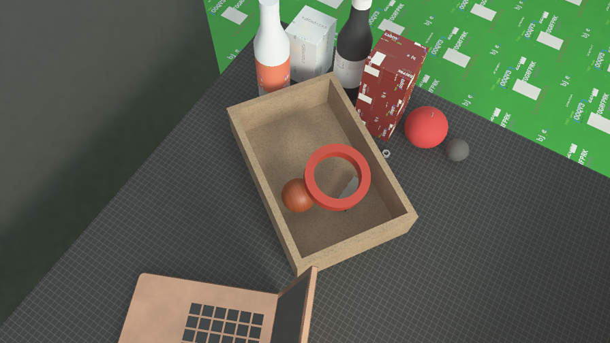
1. Quick one: depth of the surface at column 223, row 173? In cm, please. A rough figure will do.
79
2. At what distance from the camera does the bottle at pixel column 271, row 50 appear? In cm, please. A rough figure will do.
72
3. How much is the distance from the bottle at pixel column 271, row 50 to the surface at column 223, row 173? In cm, please. A rough figure will do.
23
4. I'm checking: the surface at column 334, row 273 further than 200 cm from the camera? (Y/N)
N
5. In this picture, how far from the camera is the box at pixel column 388, row 82? In cm, please. A rough figure will do.
69
6. Give me the range from the camera to the ball at pixel column 296, row 196. In cm, please. A rough figure will do.
71
